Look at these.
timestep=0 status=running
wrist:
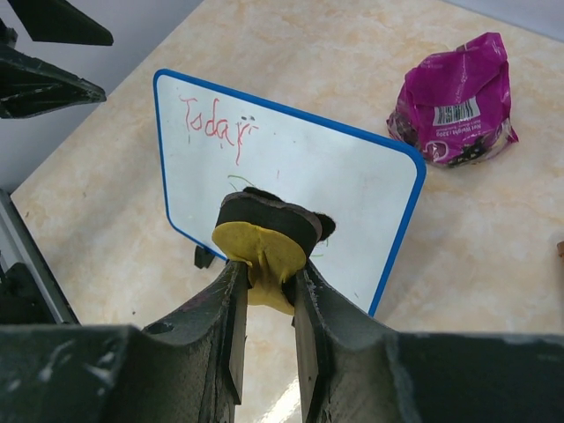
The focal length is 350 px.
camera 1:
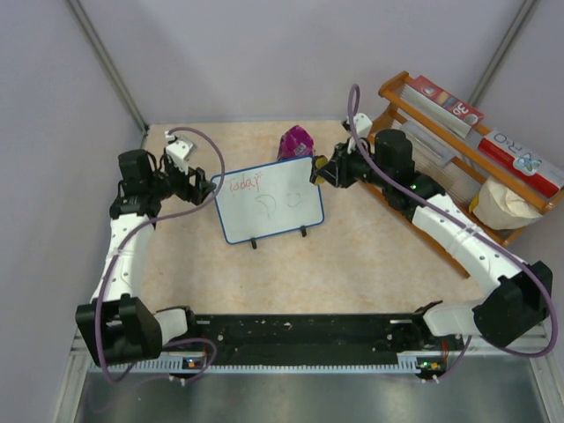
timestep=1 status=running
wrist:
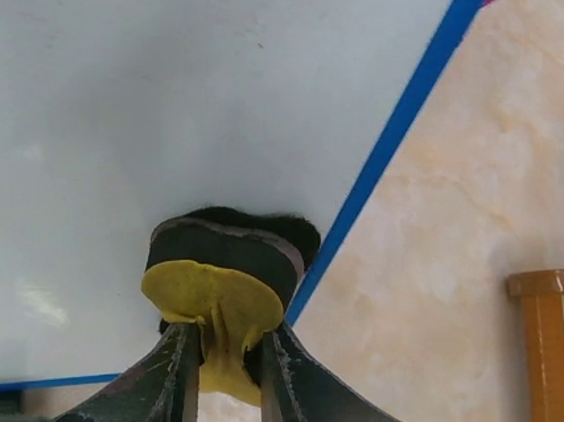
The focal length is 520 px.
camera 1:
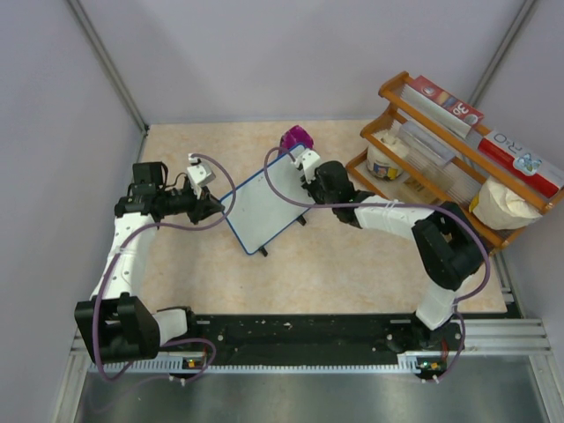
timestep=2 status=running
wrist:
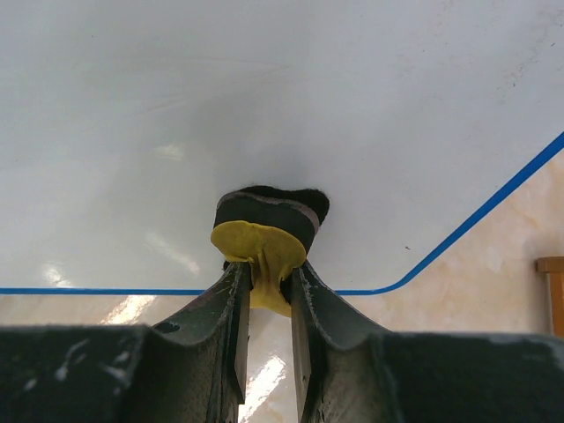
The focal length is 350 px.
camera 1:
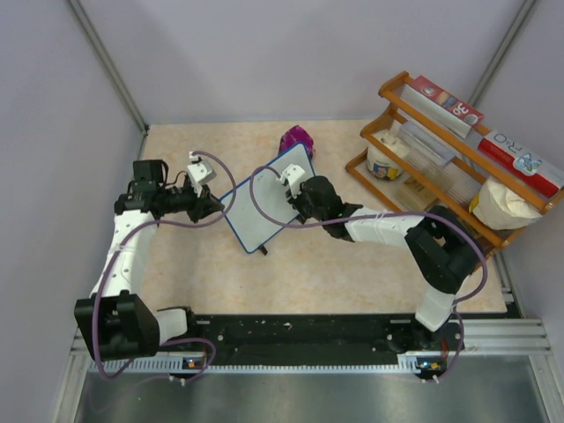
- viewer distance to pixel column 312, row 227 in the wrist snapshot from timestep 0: 11.9 centimeters.
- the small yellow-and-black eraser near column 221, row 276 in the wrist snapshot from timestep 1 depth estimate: 11.4 centimeters.
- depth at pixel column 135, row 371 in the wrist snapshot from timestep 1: 9.4 centimeters.
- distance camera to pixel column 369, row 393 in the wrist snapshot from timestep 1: 24.3 centimeters.
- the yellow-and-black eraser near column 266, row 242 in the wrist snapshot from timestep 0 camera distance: 11.8 centimeters.
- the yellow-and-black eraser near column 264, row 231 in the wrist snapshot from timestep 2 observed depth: 11.4 centimeters.
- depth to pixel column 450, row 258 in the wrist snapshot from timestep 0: 37.7 centimeters.
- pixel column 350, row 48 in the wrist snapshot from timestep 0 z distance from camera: 52.0 centimeters.
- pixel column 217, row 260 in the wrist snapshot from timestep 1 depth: 11.4 centimeters.
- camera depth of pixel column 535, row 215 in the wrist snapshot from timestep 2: 28.2 centimeters.
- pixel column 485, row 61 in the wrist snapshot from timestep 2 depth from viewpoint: 8.8 centimeters.
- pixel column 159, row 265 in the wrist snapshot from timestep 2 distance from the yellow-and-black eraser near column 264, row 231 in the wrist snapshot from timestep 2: 7.9 centimeters.
